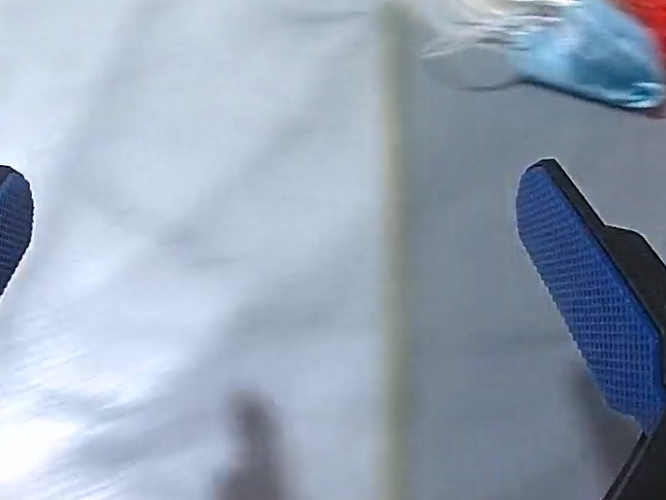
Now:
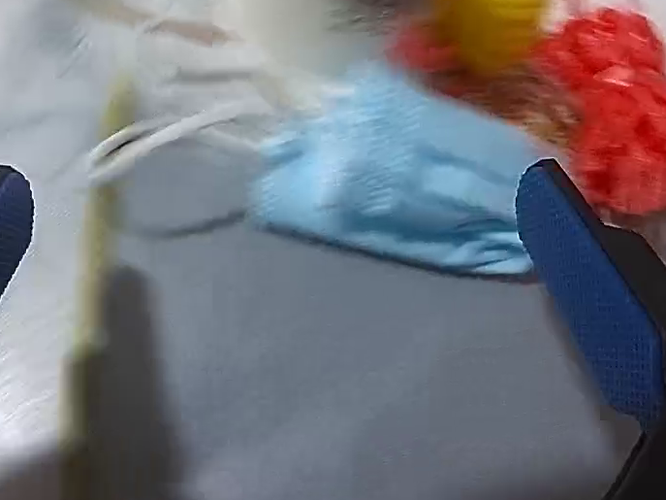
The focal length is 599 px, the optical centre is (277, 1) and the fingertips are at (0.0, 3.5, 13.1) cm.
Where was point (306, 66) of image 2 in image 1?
out of view
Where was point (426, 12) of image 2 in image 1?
out of view
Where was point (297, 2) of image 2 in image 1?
out of view
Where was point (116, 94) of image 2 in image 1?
[387, 4]
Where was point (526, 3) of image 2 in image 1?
out of view
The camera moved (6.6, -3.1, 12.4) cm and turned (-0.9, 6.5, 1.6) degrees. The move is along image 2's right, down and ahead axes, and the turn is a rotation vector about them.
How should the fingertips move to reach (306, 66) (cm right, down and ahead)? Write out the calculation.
Match in image 1: out of view, so can't triangulate
Estimated depth ≈ 16.8 cm
Right of the camera = (x - centre x) · depth / focal length = (306 - 277) · 16.8 / 599 = 0.8 cm
Down from the camera = (y - centre y) · depth / focal length = (66 - 1) · 16.8 / 599 = 1.8 cm
From the fingertips = (right, down, depth) - fingertips = (0.8, 1.8, 16.8) - (0.0, 3.5, 13.1) = (0.8, -1.7, 3.7) cm
Would the fingertips close on that exact spot? no
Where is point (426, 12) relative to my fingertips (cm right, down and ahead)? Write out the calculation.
Match in image 1: out of view, so can't triangulate
Estimated depth ≈ 15.1 cm
Right of the camera = (x - centre x) · depth / focal length = (426 - 277) · 15.1 / 599 = 3.8 cm
Down from the camera = (y - centre y) · depth / focal length = (12 - 1) · 15.1 / 599 = 0.3 cm
From the fingertips = (right, down, depth) - fingertips = (3.8, 0.3, 15.1) - (0.0, 3.5, 13.1) = (3.8, -3.2, 2.0) cm
Would the fingertips close on that exact spot? no
